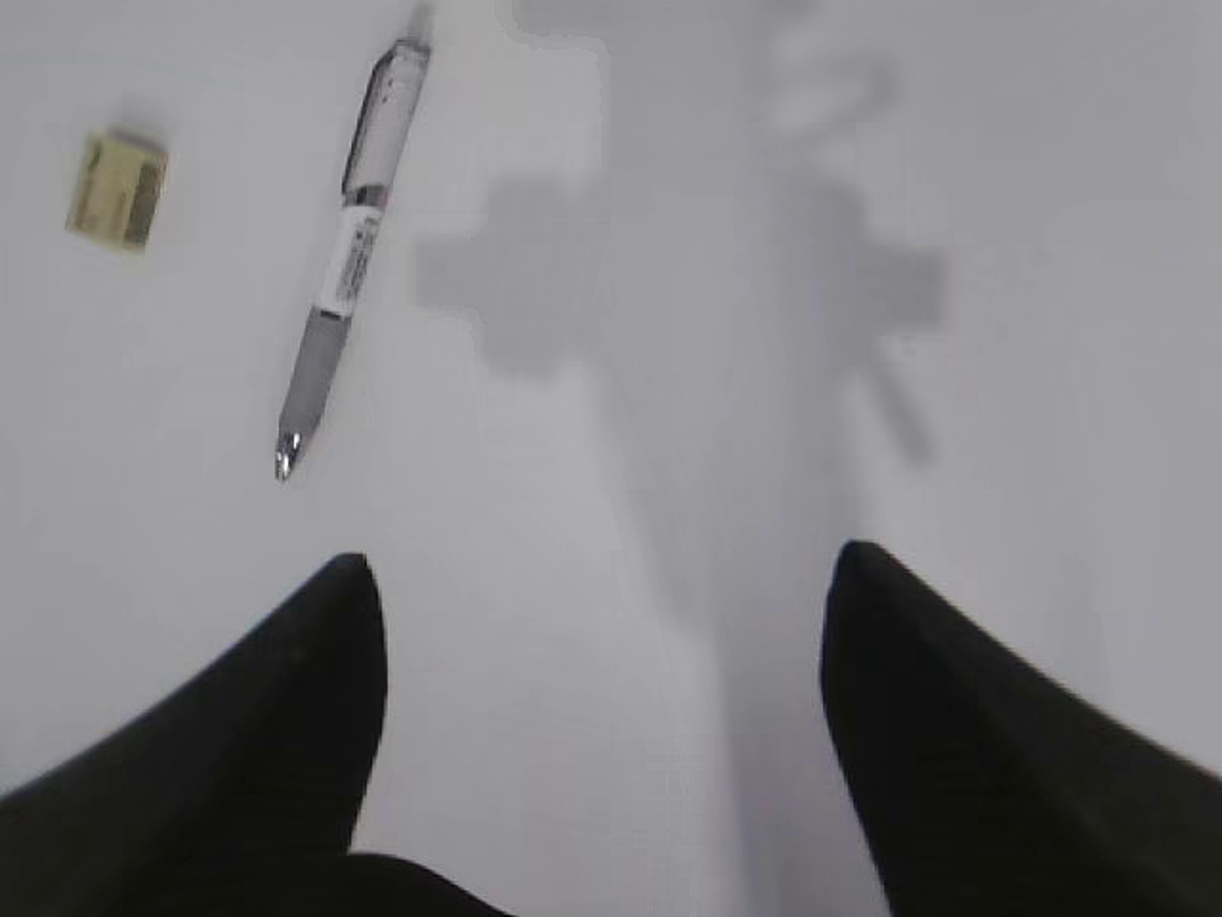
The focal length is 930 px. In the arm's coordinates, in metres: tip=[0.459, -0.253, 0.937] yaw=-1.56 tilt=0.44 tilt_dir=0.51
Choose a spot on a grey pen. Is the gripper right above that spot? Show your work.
Grey pen: pixel (396, 81)
Where the gripper would land: (710, 487)
Offset right in the image ≈ -0.094 m
Offset up in the image ≈ 0.120 m
Image right, in the arm's axes = (cos(yaw), sin(yaw)) = (cos(-1.56), sin(-1.56)) = (0.011, -1.000)
Image up, in the arm's axes = (-sin(yaw), cos(yaw)) = (1.000, 0.011)
Move = offset right * image right + offset up * image up = -0.094 * (0.011, -1.000) + 0.120 * (1.000, 0.011) = (0.119, 0.095) m
New position = tip + move = (0.459, -0.253) + (0.119, 0.095) = (0.578, -0.158) m
Length of the move = sqrt(0.119^2 + 0.095^2) = 0.152 m
Lined up (within 0.02 m)? 0.152 >= 0.02, so no
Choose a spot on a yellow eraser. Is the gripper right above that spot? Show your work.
Yellow eraser: pixel (121, 180)
Where the gripper would land: (710, 487)
Offset right in the image ≈ -0.178 m
Offset up in the image ≈ 0.093 m
Image right, in the arm's axes = (cos(yaw), sin(yaw)) = (cos(-1.56), sin(-1.56)) = (0.011, -1.000)
Image up, in the arm's axes = (-sin(yaw), cos(yaw)) = (1.000, 0.011)
Move = offset right * image right + offset up * image up = -0.178 * (0.011, -1.000) + 0.093 * (1.000, 0.011) = (0.091, 0.179) m
New position = tip + move = (0.459, -0.253) + (0.091, 0.179) = (0.550, -0.074) m
Length of the move = sqrt(0.091^2 + 0.179^2) = 0.201 m
Lined up (within 0.02 m)? 0.201 >= 0.02, so no
